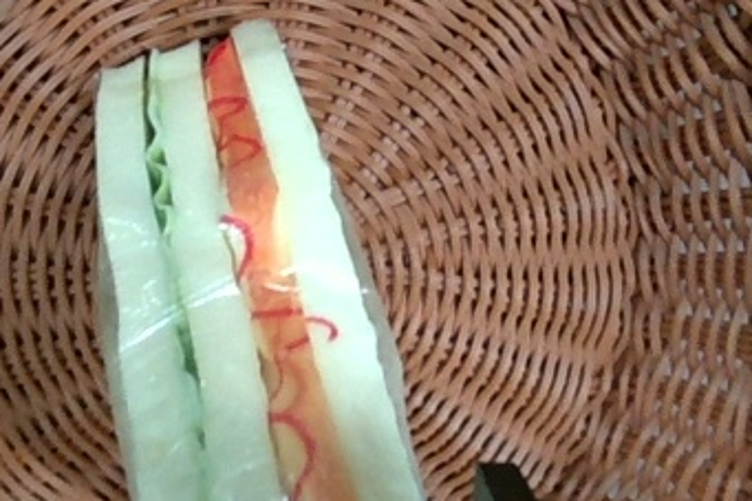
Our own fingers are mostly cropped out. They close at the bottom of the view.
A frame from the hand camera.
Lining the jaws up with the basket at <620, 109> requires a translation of 10.7 cm right and 6.6 cm up.
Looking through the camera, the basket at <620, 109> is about 24.5 cm away.
